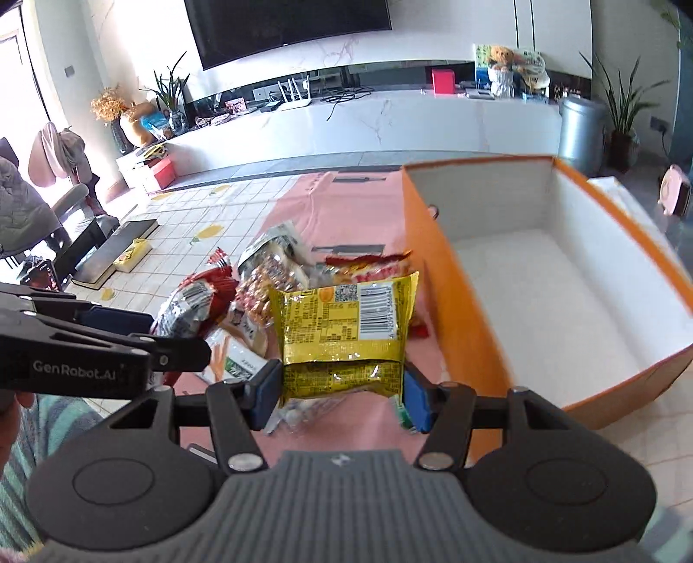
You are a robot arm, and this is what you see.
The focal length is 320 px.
* **lens-to-surface at (90,403) distance:** 294 mm
* **dist the surface at (529,401) to the surface at (78,321):** 224 mm
* **distance between the surface at (242,47) and the surface at (90,403):** 1996 mm
* **the surface at (529,401) depth estimate:** 78 mm
* **viewer distance to the surface at (242,47):** 1459 mm
* **farther object (the surface at (343,279) | the surface at (78,321)):** The surface at (343,279)
* **the surface at (539,69) depth estimate:** 1205 mm
* **the surface at (313,163) depth:** 1688 mm
